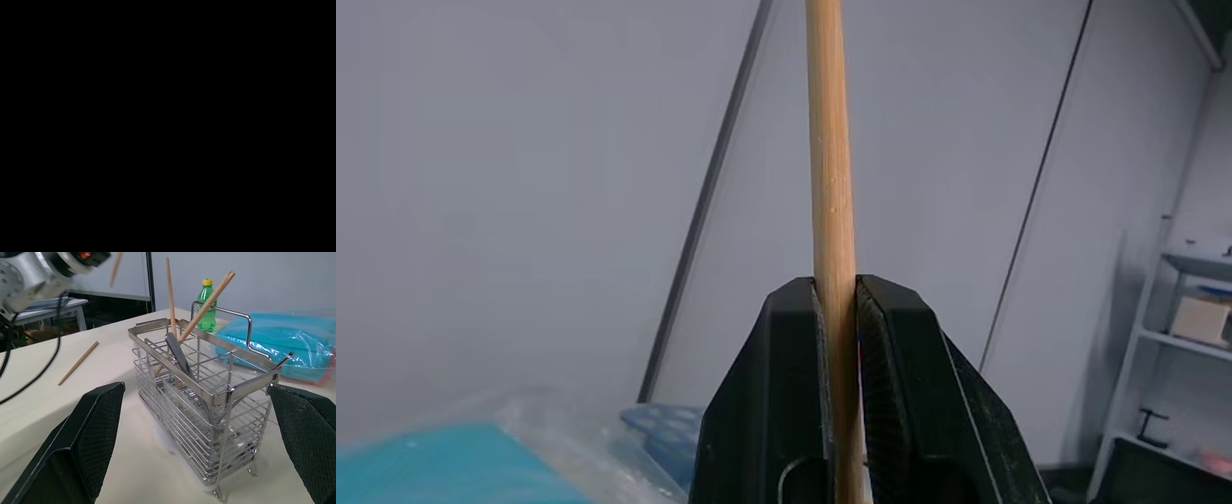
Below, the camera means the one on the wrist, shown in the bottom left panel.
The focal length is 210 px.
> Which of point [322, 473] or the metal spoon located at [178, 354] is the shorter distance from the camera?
point [322, 473]
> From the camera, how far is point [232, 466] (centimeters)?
23.9 centimeters
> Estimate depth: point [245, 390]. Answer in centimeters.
17.2 centimeters
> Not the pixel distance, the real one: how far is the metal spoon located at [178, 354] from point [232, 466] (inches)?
5.7 inches
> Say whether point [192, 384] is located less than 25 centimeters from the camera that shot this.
yep
